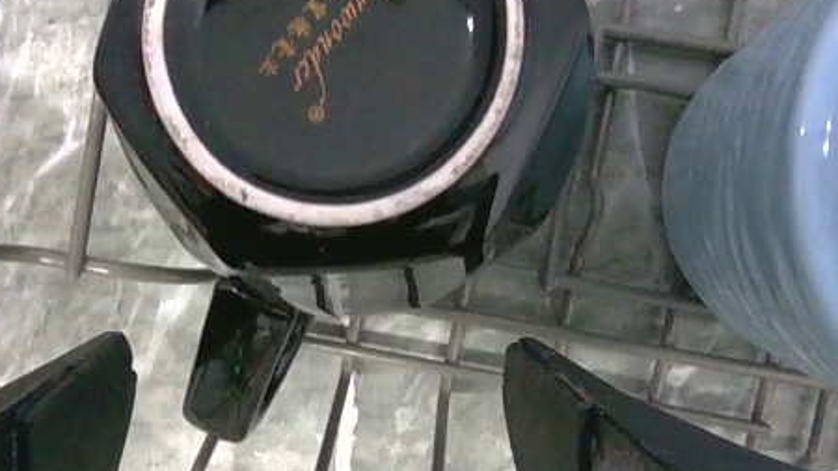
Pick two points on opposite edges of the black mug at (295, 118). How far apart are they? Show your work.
Physical size ≈ 6.1 cm
Opposite edges: (131, 163), (591, 38)
Size in pixels = √((591 − 131)² + (163 − 38)²) = 477 px
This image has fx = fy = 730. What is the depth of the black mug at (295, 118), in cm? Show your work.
Distance from the camera = focal length × physical size / size in pixels = 730 × 6.1 / 477 = 9.3 cm
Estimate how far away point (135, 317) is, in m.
0.219
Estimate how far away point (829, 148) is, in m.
0.112
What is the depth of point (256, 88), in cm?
9.4
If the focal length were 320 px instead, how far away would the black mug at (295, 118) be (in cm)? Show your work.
Distance from the camera = focal length × physical size / size in pixels = 320 × 6.1 / 477 = 4.1 cm
